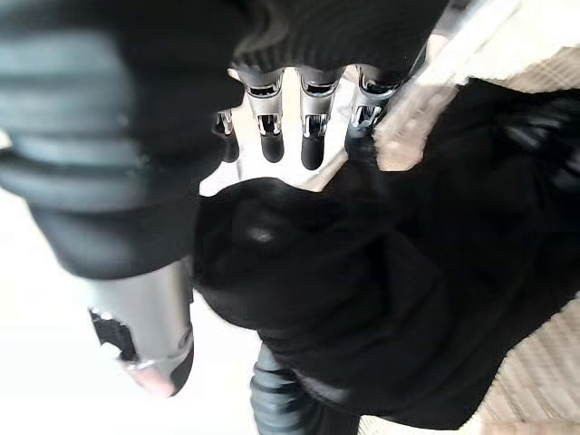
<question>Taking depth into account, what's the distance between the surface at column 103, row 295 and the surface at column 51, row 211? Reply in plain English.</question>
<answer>Measured point to point, the surface at column 103, row 295 and the surface at column 51, row 211 are 0.9in apart.</answer>
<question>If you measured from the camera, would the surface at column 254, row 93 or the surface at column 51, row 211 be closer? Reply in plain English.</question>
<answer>Checking the surface at column 254, row 93 against the surface at column 51, row 211, the one with less depth is the surface at column 51, row 211.</answer>
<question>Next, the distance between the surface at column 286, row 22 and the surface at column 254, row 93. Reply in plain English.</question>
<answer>distance from the surface at column 286, row 22 to the surface at column 254, row 93 is roughly 2.7in</answer>
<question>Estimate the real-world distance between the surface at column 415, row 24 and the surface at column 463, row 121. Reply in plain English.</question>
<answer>The Euclidean distance from the surface at column 415, row 24 to the surface at column 463, row 121 measures 6.7in.</answer>
